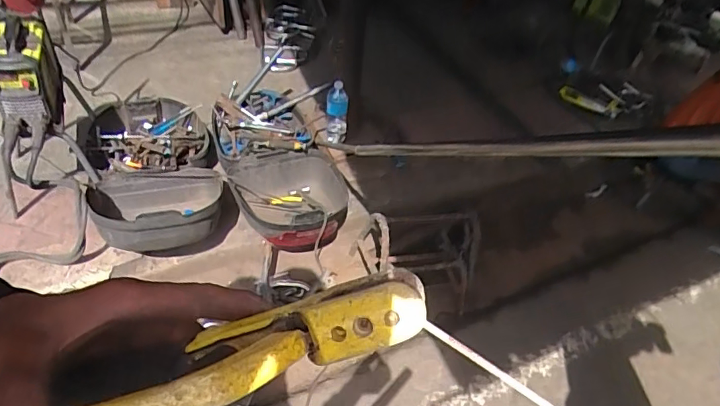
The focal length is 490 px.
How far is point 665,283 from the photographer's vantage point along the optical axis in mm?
1721

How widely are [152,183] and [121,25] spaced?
91.2 centimetres

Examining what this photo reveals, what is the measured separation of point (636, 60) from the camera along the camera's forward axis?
2.381 m

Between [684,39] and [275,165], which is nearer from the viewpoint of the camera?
[275,165]

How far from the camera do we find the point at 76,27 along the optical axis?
1944 millimetres

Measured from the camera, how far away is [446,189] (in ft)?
6.223

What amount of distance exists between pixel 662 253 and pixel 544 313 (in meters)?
0.608

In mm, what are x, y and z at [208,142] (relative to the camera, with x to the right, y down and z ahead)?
(-530, -213, 1726)

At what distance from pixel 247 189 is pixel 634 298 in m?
1.366

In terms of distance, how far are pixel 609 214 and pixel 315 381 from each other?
1381mm

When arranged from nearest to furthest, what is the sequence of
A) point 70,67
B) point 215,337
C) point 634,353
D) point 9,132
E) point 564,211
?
point 215,337 → point 9,132 → point 634,353 → point 70,67 → point 564,211

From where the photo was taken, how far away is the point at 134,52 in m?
2.064

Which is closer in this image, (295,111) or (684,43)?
(295,111)

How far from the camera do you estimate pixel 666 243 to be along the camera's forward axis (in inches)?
74.23

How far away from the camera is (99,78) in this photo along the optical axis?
1.804 m

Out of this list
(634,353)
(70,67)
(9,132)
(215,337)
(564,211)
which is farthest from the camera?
(564,211)

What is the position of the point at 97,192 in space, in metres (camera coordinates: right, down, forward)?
(-0.783, -0.031, 1.469)

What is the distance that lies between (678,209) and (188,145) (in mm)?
1878

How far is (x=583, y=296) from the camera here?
164.3 cm

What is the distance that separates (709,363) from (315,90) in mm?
1583

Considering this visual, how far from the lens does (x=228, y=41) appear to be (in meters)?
2.071

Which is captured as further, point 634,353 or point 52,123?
point 634,353

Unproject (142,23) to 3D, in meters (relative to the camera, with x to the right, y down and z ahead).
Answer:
(-0.910, -0.753, 2.068)
